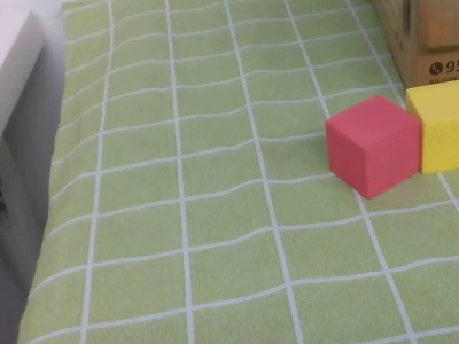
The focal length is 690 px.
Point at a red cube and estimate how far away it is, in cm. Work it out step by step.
Position in the image: (374, 138)
Opposite edges: (330, 168), (420, 123)
Apparent span = √((420 - 330)² + (168 - 123)²) = 101 px
True span ≈ 5.8 cm
Depth = focal length · true span / apparent span = 690 · 5.8 / 101 = 39.6 cm
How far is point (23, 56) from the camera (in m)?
0.583
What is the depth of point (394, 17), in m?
0.458
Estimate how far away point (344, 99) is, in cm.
46.3
